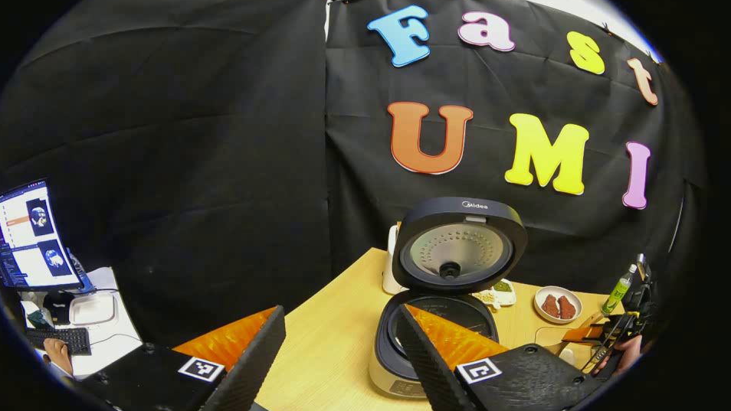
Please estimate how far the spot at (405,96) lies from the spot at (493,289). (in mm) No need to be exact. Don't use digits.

Eight hundred fifteen millimetres.

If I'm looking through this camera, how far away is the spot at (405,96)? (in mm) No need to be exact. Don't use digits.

Eight hundred twenty-six millimetres.

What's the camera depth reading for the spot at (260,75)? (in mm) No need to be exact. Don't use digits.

Six hundred sixty-five millimetres.

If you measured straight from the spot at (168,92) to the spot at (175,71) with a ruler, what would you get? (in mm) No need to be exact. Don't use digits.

Seventy-nine millimetres.

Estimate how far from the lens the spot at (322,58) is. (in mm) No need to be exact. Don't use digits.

Eight hundred thirty-four millimetres.

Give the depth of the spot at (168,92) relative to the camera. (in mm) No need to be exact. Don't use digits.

Four hundred fifty-five millimetres.

